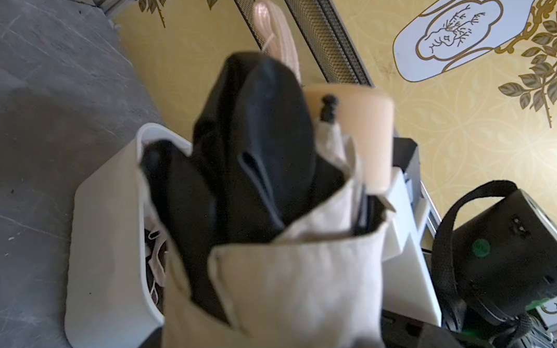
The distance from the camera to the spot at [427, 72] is 67 centimetres.
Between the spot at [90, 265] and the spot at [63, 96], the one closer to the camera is the spot at [90, 265].
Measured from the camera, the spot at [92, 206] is 45 centimetres away.
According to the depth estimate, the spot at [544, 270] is 19 centimetres from the camera.
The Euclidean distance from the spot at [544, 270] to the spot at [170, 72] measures 76 centimetres.
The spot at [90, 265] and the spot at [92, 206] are 7 centimetres apart.
